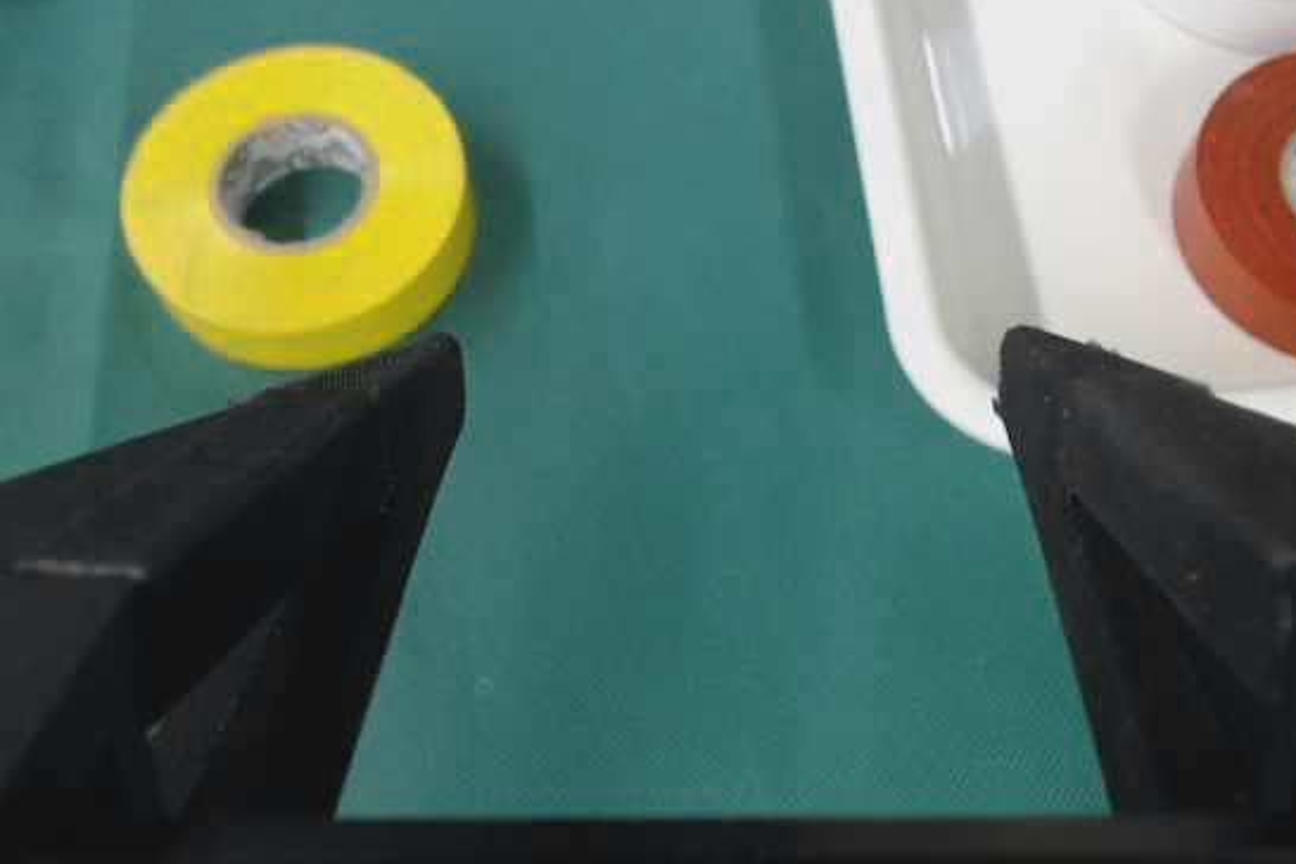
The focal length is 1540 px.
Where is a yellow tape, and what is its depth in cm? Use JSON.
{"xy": [324, 300], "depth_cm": 31.7}
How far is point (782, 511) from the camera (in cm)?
31.9
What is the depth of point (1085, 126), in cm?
36.6
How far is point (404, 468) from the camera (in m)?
0.138
